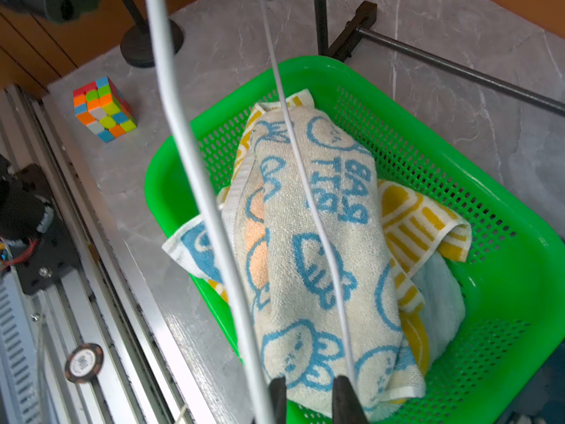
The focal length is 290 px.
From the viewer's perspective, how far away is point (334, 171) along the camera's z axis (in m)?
0.219

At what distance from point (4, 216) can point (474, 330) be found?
55.5 centimetres

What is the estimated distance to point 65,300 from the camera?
402 mm

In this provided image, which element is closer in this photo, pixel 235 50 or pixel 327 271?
pixel 327 271

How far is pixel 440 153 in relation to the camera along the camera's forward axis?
27.9 cm

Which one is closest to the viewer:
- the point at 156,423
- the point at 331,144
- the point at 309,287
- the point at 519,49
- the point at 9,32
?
the point at 309,287

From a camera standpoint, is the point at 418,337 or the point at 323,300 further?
the point at 418,337

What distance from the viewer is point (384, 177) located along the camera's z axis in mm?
363

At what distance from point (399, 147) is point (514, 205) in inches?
4.88

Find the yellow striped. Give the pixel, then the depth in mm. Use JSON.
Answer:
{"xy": [421, 224], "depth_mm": 292}

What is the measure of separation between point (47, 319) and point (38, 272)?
0.061 meters

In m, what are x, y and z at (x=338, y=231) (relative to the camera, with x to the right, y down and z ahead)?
(0.042, 0.013, 0.208)

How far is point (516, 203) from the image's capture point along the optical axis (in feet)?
0.792

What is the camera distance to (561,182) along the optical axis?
13.39 inches

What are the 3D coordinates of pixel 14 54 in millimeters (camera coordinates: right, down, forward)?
(-468, -257, 579)

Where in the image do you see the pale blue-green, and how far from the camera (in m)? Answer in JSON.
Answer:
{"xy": [443, 296], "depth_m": 0.289}

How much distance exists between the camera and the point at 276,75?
1.155 feet

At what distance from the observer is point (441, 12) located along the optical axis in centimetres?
50.5

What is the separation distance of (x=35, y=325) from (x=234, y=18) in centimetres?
55.8

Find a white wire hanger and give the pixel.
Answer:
(209, 196)
